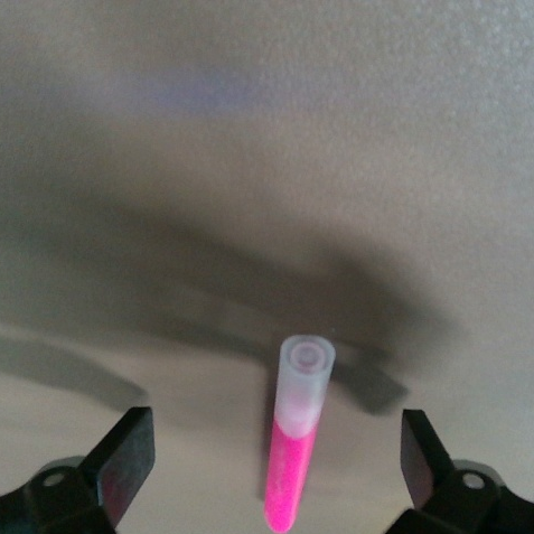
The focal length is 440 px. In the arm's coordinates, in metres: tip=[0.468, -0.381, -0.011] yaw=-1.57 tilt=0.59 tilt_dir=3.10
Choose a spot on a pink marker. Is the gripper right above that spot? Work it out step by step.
Pink marker: pixel (307, 357)
Where the gripper would land: (277, 437)
Offset right in the picture ≈ 0.013 m
Offset up in the picture ≈ 0.056 m
Picture right, in the arm's axes = (cos(yaw), sin(yaw)) = (cos(-1.57), sin(-1.57)) = (0.001, -1.000)
Picture up, in the arm's axes = (-sin(yaw), cos(yaw)) = (1.000, 0.001)
Move = offset right * picture right + offset up * picture up = 0.013 * (0.001, -1.000) + 0.056 * (1.000, 0.001) = (0.056, -0.013) m
Goal = tip + move = (0.468, -0.381) + (0.056, -0.013) = (0.524, -0.394) m
Distance to move = sqrt(0.056^2 + (-0.013)^2) = 0.057 m
Lined up (within 0.02 m)? 0.057 >= 0.02, so no
